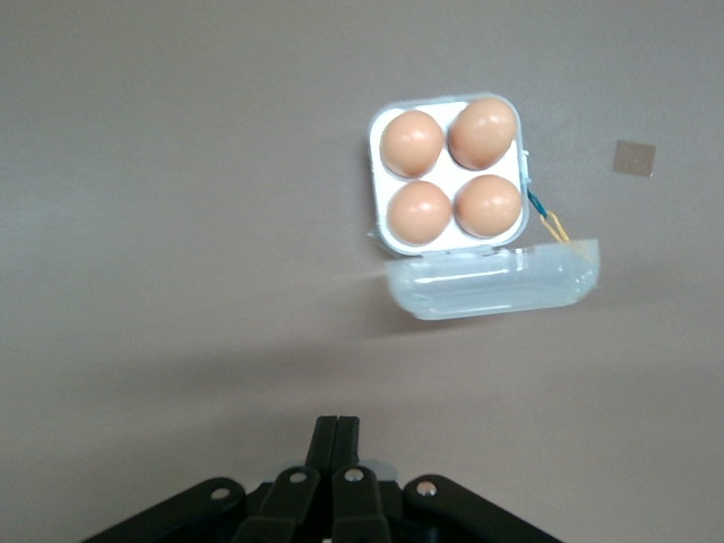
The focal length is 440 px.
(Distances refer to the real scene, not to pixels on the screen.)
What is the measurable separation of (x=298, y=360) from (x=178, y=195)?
6.01 inches

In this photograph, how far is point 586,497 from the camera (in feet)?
1.12

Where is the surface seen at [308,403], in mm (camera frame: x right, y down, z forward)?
(-44, 97, 336)

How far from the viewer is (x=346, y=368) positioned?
0.33 metres

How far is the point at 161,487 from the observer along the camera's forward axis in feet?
1.12

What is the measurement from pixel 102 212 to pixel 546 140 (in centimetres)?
33.5

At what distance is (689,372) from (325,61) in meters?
0.36

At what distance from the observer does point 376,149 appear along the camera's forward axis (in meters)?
0.29

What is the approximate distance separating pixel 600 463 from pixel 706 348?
0.12 m

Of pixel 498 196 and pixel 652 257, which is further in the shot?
pixel 652 257

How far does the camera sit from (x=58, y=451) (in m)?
0.34

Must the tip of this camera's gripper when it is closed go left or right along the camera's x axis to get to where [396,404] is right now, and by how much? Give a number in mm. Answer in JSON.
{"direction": "right", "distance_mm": 34}

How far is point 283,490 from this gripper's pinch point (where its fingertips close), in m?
0.05

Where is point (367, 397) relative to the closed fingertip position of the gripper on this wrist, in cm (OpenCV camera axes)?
(1.2, 3.1, 17.2)

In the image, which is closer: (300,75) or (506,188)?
(506,188)

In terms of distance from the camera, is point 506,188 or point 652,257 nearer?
point 506,188

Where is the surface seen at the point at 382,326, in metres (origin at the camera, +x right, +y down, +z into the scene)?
(0.013, 0.038, 0.332)

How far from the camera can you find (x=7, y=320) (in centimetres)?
33.1

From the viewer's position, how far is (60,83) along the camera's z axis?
1.047 feet

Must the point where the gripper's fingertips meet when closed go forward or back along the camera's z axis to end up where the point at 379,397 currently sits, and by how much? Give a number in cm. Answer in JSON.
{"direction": "forward", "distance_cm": 17.2}

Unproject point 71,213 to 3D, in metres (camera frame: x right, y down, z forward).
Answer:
(-0.220, -0.047, 0.326)

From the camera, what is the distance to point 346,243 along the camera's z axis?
32.8 cm

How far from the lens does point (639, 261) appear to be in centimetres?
33.0

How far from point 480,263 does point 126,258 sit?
260 mm

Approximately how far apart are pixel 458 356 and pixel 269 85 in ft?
0.81
